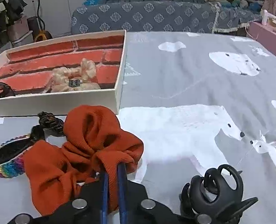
Query: Checking: how far is pixel 206,71 from the orange scrunchie @ 86,155, in cm? Answer in JSON.
Result: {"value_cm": 23.7}
Query: Checking: how far is pixel 15,8 from pixel 232,195, in cm? Answer in JSON.
Result: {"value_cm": 273.8}
Query: Checking: how far is pixel 14,1 from pixel 147,187, in cm? Answer in JSON.
Result: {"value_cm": 272.0}
